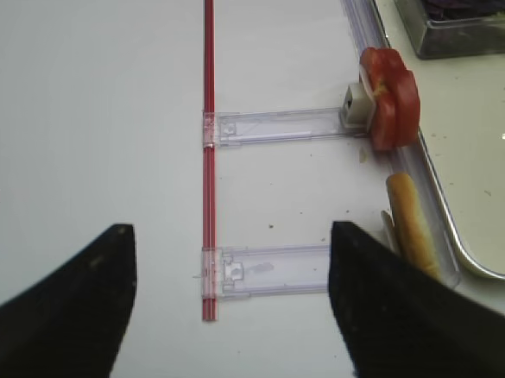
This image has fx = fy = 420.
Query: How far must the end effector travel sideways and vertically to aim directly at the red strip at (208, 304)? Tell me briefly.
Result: Roughly 1.6cm left and 15.2cm down.
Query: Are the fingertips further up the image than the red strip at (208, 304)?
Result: Yes.
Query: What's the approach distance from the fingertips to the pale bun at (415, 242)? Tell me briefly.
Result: About 11.0cm, forward only.
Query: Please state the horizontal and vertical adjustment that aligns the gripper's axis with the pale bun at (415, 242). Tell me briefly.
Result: Shift 10.9cm right and 7.0cm down.
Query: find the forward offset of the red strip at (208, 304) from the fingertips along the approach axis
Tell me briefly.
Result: Still 15.4cm.
